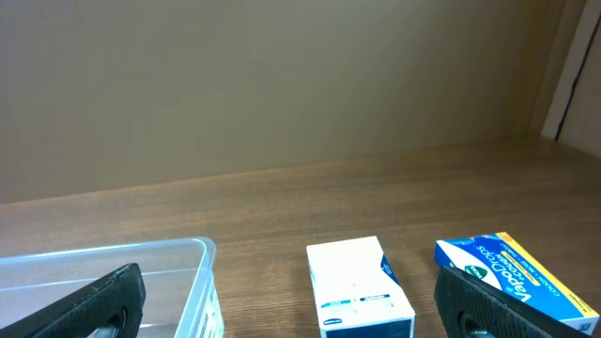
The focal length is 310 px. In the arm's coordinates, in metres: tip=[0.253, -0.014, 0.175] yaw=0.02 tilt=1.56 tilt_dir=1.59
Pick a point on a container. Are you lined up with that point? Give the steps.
Container: pixel (40, 277)
Going straight down, the gripper lands: below the image
Offset right in the image ≈ -0.250 m
Offset up in the image ≈ 0.137 m
Image right, in the arm's axes = (cos(yaw), sin(yaw)) = (cos(0.02), sin(0.02)) = (1.000, 0.020)
Image up, in the arm's axes = (-sin(yaw), cos(yaw)) = (-0.020, 1.000)
Move = offset right × image right + offset up × image up = -0.250 × (1.000, 0.020) + 0.137 × (-0.020, 1.000) = (-0.253, 0.132) m
Goal = tip + move = (0.253, -0.014) + (-0.253, 0.132) = (0.000, 0.118) m
Distance to move = √((-0.253)² + 0.132²) = 0.285 m
Lined up (within 0.02 m)? 0.285 ≥ 0.02, so no
